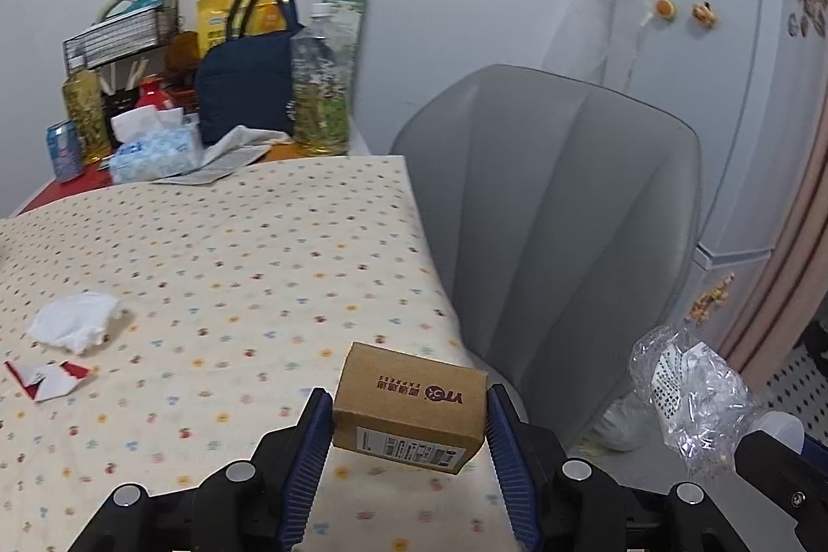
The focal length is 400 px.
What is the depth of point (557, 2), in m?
0.802
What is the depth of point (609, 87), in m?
0.889
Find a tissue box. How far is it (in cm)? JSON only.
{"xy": [158, 154], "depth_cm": 45.6}
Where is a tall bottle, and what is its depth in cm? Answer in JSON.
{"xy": [323, 89], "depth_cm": 49.4}
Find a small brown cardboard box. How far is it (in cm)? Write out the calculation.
Position in the image: (410, 416)
Edges: (336, 393), (485, 427)
Apparent size = √((485 − 336)² + (427 − 393)²) = 153 px
Actual size ≈ 4.5 cm
Depth = focal length × actual size / apparent size = 400 × 4.5 / 153 = 11.8 cm
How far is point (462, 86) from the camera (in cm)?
56.8
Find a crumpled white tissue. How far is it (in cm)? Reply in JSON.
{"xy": [77, 322], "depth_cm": 22.8}
